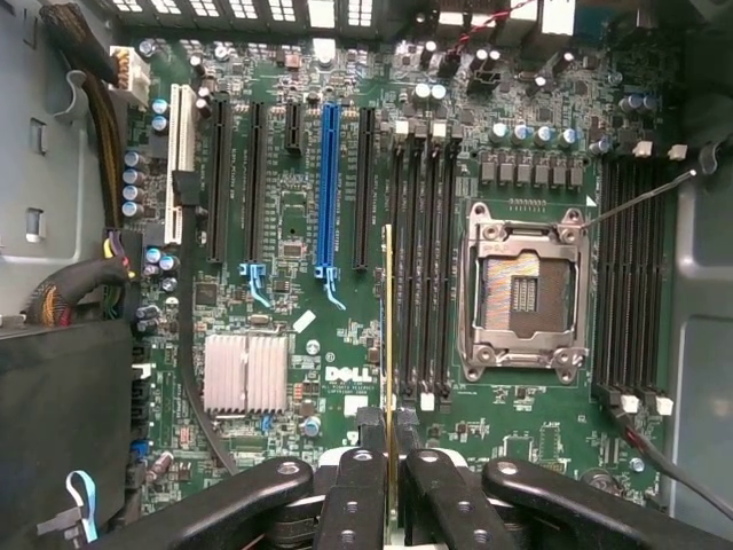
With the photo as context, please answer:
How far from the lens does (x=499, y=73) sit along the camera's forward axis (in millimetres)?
254

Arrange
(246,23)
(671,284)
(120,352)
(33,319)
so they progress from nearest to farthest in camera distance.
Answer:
(33,319) → (120,352) → (246,23) → (671,284)

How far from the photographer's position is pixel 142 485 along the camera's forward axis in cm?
25.6

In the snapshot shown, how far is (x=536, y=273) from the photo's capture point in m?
0.26

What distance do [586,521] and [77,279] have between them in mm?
199

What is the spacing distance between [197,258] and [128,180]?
5.6cm

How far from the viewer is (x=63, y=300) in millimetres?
186

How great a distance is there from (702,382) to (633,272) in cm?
7.0

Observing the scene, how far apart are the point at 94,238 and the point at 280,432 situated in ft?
0.49

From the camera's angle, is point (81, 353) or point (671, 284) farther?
point (671, 284)

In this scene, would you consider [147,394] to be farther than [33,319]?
Yes

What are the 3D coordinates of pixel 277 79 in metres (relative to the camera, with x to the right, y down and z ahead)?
(-0.051, -0.116, 0.259)

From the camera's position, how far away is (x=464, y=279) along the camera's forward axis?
260 mm

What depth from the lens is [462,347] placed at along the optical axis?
0.26 m

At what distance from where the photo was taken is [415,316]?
26.0 centimetres

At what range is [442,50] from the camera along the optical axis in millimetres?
261

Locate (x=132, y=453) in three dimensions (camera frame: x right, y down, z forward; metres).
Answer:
(-0.126, 0.094, 0.242)

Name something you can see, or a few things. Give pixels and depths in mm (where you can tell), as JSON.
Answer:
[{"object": "ram", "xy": [389, 334]}, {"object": "CPU socket", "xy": [521, 288], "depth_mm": 264}, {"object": "silver heatsink", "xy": [243, 372], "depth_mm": 251}]
